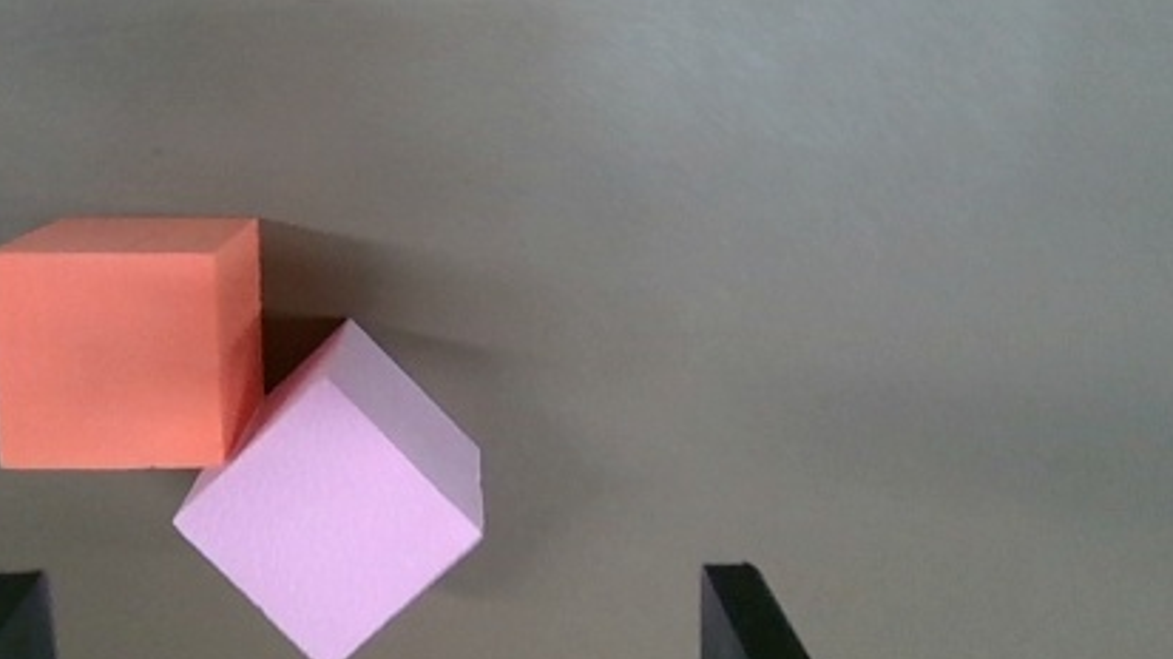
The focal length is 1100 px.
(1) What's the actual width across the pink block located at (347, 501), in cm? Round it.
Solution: 8 cm
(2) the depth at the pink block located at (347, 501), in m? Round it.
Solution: 0.29 m
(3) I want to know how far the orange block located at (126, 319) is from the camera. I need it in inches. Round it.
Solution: 11 in
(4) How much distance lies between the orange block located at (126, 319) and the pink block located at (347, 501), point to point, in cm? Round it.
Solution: 8 cm
